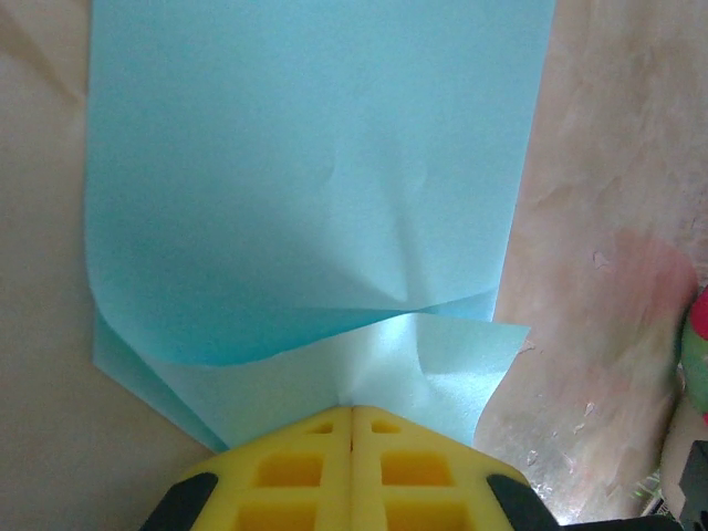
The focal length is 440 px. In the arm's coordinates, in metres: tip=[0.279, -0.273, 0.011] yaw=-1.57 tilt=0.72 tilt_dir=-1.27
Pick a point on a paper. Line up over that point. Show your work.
Paper: at (321, 188)
Where the gripper would land: (346, 425)
Gap right in the picture ≈ -0.007 m
Gap up in the picture ≈ 0.051 m
Picture right, in the arm's axes = (cos(yaw), sin(yaw)) = (cos(-1.57), sin(-1.57)) = (0.001, -1.000)
Picture up, in the arm's axes = (-sin(yaw), cos(yaw)) = (1.000, 0.001)
Move = gap right · picture right + gap up · picture up = -0.007 · (0.001, -1.000) + 0.051 · (1.000, 0.001) = (0.051, 0.007) m
New position = tip + move = (0.279, -0.273) + (0.051, 0.007) = (0.330, -0.266) m
Length of the move = √(0.051² + 0.007²) = 0.051 m
Already lined up (within 0.02 m)? 0.051 ≥ 0.02, so no
